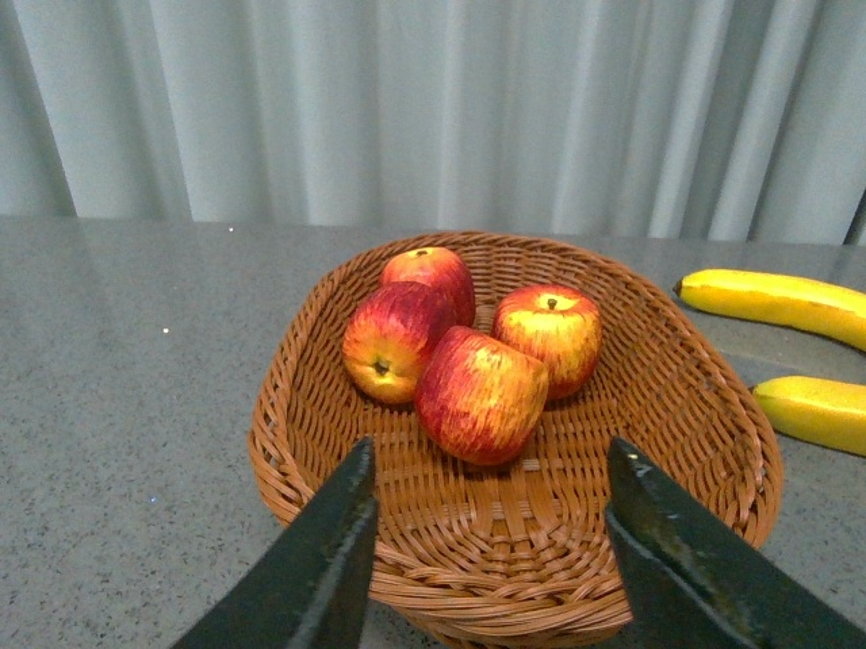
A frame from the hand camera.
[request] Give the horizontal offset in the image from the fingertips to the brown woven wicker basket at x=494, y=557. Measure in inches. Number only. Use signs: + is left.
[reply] -0.8
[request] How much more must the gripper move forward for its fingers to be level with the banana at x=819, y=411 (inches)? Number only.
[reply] 6.9
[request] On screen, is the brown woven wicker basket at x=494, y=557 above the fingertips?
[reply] Nope
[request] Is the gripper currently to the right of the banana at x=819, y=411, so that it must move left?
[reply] Nope
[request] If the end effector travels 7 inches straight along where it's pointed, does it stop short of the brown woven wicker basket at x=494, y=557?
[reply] Nope
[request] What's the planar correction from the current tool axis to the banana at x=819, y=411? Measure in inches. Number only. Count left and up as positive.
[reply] [-8.7, -5.2]
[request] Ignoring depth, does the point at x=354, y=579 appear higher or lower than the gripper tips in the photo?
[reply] Lower
